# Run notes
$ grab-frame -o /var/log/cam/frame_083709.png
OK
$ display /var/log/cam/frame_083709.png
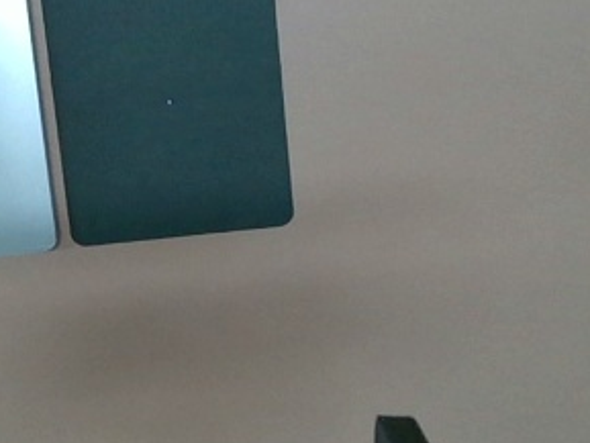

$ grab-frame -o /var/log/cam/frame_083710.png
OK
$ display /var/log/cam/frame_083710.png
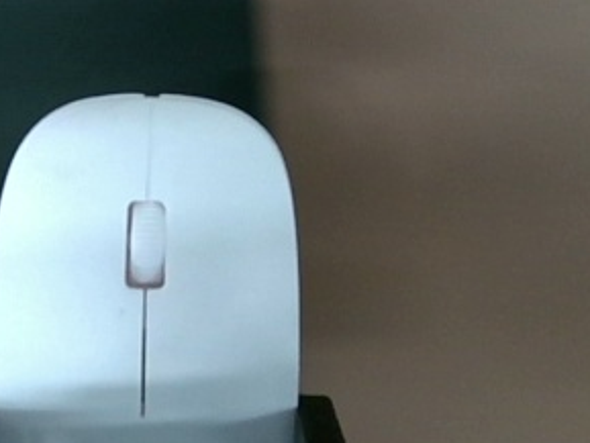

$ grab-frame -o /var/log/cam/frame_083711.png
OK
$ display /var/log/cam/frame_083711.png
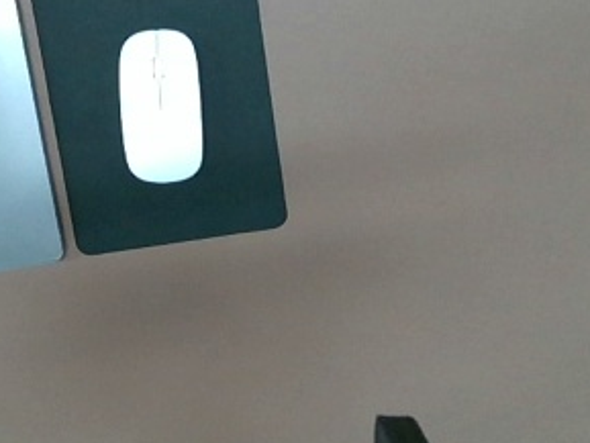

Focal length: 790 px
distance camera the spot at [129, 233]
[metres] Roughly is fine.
0.60
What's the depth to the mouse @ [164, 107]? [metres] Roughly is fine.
0.56
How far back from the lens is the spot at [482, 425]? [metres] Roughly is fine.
0.68
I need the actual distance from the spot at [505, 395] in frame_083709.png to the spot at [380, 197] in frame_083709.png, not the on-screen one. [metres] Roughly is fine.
0.19
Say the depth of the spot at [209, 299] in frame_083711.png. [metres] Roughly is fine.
0.62
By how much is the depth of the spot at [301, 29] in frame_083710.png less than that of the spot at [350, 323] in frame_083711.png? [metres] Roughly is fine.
0.41
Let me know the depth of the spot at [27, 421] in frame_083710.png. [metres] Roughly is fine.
0.14
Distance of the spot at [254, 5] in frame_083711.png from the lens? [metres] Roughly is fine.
0.57
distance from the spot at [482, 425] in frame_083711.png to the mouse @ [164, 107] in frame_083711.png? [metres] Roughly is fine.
0.37
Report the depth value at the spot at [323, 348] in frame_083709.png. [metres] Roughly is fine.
0.62
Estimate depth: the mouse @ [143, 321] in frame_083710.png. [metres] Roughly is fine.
0.14
